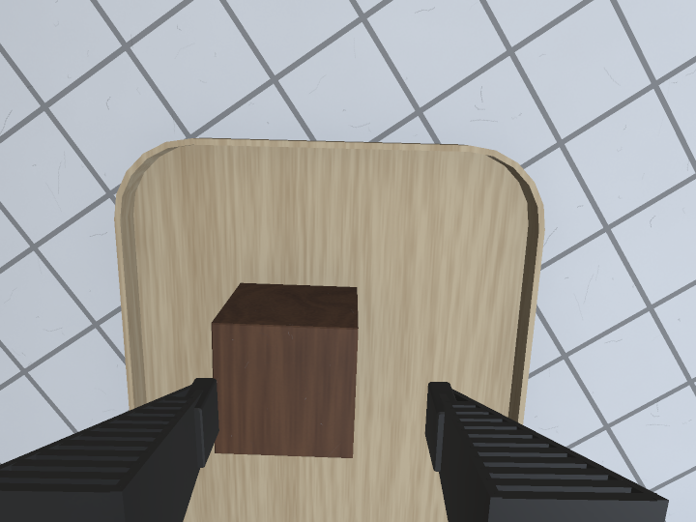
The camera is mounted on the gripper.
The tray at (344, 227) has a depth from the camera of 8.7 inches.
Of point (309, 488) and the block at (286, 370), the lower depth value goes to the block at (286, 370).
The image puts point (449, 122) at a depth of 8.4 inches.
The depth at point (263, 252) is 8.8 inches.
From the lens, point (176, 252) is about 8.8 inches away.
